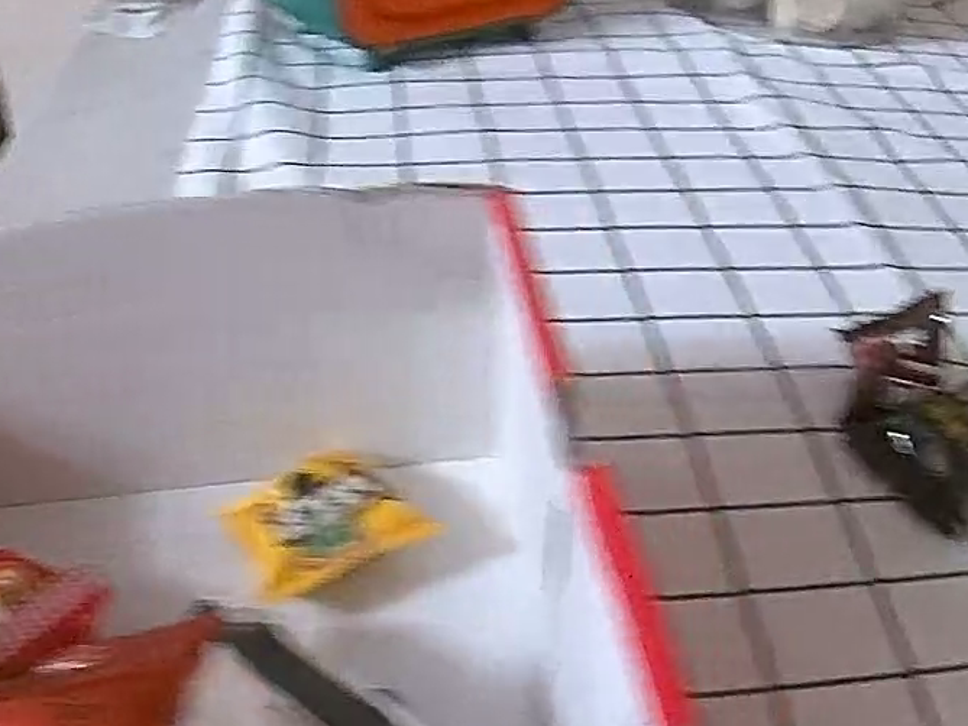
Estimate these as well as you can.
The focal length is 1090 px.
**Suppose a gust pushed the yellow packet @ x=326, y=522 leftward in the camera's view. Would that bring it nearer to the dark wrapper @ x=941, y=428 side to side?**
no

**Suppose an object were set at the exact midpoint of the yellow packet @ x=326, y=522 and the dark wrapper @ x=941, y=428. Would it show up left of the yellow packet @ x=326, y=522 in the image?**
no

